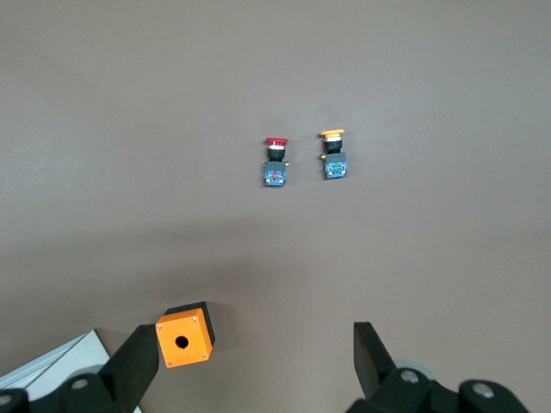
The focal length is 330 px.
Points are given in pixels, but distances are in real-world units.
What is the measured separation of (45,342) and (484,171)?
834 millimetres

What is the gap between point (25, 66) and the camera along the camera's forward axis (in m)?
0.55

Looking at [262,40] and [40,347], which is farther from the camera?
[40,347]

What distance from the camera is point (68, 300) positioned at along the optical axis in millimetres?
593

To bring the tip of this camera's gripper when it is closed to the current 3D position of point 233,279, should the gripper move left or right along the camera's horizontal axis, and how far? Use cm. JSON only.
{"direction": "left", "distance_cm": 6.6}

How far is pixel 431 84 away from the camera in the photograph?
0.55 meters

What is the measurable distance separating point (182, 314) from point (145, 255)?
4.91 inches

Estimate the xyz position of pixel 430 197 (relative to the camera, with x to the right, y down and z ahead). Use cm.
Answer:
(26.0, -1.8, 56.6)

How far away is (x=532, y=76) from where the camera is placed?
1.776 ft

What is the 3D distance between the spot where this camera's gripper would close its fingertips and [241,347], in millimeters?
481

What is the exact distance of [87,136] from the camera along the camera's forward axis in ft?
1.84

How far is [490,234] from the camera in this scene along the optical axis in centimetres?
57.3

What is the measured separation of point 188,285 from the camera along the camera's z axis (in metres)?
0.59

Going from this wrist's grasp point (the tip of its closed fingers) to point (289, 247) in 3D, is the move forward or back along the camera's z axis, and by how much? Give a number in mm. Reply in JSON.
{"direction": "forward", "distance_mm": 415}

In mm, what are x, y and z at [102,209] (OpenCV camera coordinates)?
(-303, 3, 574)

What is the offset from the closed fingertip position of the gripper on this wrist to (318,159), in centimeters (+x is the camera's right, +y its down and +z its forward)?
(7.9, -14.1, 39.7)

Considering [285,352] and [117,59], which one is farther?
[285,352]

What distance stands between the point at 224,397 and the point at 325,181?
43.9 centimetres

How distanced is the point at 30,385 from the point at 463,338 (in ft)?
2.22

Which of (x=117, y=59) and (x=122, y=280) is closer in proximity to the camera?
(x=117, y=59)

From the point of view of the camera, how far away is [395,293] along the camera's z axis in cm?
58.7

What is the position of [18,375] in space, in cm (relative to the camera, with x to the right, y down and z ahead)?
(-42.6, 27.6, 54.4)

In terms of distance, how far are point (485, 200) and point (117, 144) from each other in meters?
0.63

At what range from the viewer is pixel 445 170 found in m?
0.56

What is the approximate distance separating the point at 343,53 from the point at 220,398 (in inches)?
25.45
